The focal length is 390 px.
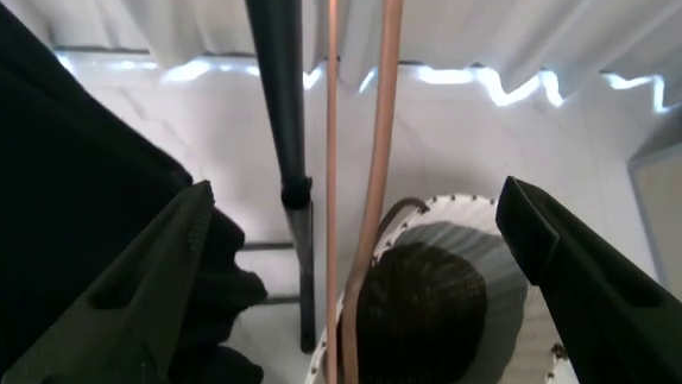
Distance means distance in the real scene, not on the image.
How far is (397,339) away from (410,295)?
115mm

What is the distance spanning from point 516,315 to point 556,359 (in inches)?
7.49

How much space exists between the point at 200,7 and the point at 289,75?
0.993 metres

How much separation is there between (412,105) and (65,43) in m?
1.054

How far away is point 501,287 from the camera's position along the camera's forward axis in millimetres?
842

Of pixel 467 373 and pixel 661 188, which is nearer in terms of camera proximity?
pixel 467 373

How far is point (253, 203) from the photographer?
107.0 cm

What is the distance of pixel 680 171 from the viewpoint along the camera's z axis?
1.073 meters

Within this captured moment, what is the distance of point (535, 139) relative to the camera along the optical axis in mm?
1199

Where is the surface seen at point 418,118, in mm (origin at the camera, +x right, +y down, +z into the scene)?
(234, -224, 1184)

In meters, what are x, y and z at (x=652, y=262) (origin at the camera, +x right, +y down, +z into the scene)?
(0.899, 0.203, 1.127)

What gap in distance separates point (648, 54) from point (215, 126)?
1.219m

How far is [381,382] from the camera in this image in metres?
0.919

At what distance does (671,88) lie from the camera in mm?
1213

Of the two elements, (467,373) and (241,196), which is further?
(241,196)

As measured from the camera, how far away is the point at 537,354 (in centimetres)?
63.0

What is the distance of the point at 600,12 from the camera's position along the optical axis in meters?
0.909

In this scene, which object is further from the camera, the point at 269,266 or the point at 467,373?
the point at 269,266

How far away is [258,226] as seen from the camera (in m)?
1.054

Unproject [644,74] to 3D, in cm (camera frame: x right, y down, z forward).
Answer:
(90.6, -35.1, 117.8)

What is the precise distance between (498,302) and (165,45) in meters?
1.069
